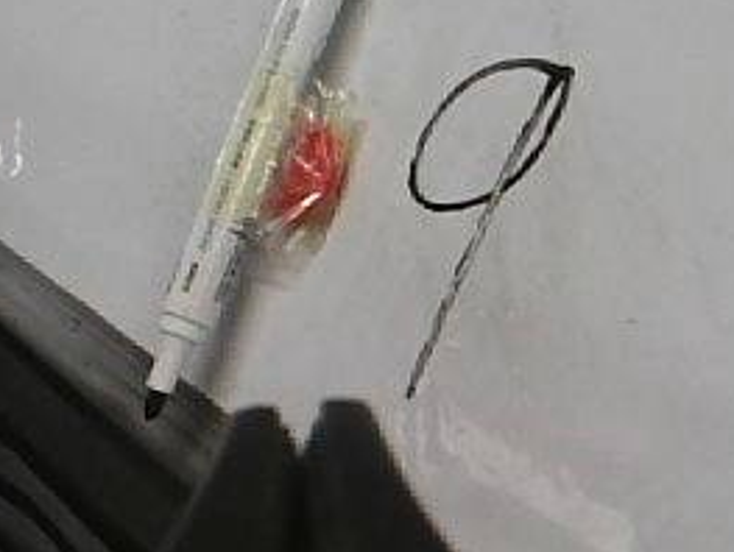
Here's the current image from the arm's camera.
Question: What depth does the camera see the point at (29, 252) at in cm?
Answer: about 45.2 centimetres

Question: Guess how far the point at (693, 517) is from the lens. I need it in cm.
Answer: about 27.7 centimetres

Question: How far away does the point at (252, 294) sit from the point where this was shot in cm?
Answer: about 37.4 centimetres

Question: Pick the nearer of the point at (632, 221) and the marker seen at (252, 171).
Answer: the point at (632, 221)

Question: Does the camera see the point at (160, 308) from a shorter distance than the point at (266, 472)? Answer yes or no.
Answer: no

Question: Are the camera and the point at (316, 439) separated by more than 6 centimetres? Answer yes or no.
Answer: yes

Question: The point at (693, 517) from the marker seen at (252, 171), distance in cm?
Answer: about 14.4 centimetres

